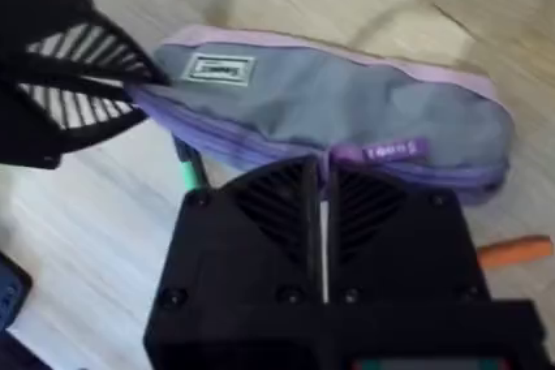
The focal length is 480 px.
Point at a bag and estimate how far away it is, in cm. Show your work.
Location: (274, 97)
Endpoints: (142, 84), (510, 138)
Size in pixels = √((510 - 142)² + (138 - 84)²) = 372 px
Physical size ≈ 19.1 cm
Depth = focal length · physical size / size in pixels = 480 · 19.1 / 372 = 24.6 cm
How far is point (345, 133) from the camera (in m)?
0.22
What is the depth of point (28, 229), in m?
0.41
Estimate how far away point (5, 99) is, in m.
0.21
